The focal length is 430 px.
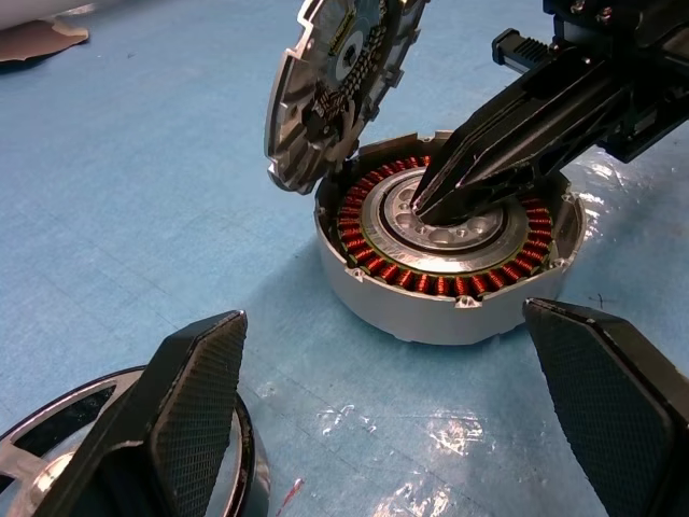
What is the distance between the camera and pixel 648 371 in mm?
67

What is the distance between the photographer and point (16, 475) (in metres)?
0.119

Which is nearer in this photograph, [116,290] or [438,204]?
[438,204]

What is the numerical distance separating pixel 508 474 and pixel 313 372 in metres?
0.066

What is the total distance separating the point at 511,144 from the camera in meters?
0.135

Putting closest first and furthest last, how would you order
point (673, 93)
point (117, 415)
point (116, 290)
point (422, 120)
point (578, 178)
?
point (117, 415)
point (673, 93)
point (116, 290)
point (578, 178)
point (422, 120)

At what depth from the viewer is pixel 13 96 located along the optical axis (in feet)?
0.958

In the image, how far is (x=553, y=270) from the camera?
126 mm

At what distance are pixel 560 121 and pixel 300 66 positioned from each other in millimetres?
82

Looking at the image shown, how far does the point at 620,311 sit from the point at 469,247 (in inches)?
2.54

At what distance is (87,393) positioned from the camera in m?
0.138

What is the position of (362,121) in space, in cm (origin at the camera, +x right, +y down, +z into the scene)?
(0.6, -5.3, 16.1)

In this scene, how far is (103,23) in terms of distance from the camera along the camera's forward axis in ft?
1.229

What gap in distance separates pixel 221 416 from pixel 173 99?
0.246 m

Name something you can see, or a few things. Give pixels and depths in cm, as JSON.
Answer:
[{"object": "housing", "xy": [448, 265], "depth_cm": 13.7}]

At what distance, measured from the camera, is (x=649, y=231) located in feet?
0.585

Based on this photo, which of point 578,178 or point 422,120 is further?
point 422,120

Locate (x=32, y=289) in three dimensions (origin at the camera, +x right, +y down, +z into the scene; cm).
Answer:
(-13.1, 1.2, 17.7)
